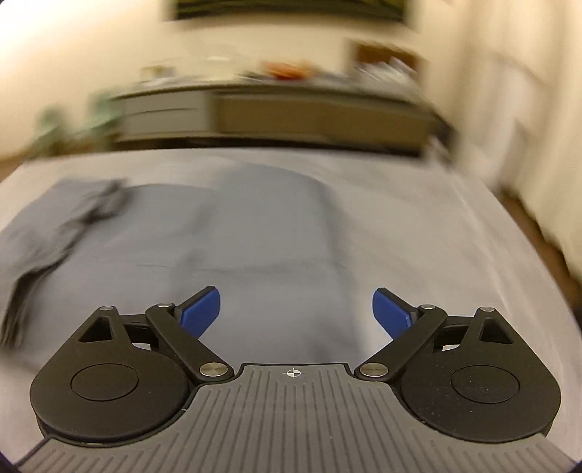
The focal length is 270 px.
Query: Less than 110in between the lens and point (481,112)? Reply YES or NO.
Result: YES
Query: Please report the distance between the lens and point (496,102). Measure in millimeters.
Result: The depth is 1087mm.
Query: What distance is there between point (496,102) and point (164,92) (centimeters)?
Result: Close to 187.2cm.
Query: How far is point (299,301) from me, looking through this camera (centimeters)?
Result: It's about 29.6cm away.
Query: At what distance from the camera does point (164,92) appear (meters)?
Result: That's 1.258m.
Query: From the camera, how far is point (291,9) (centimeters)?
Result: That's 115.2cm.
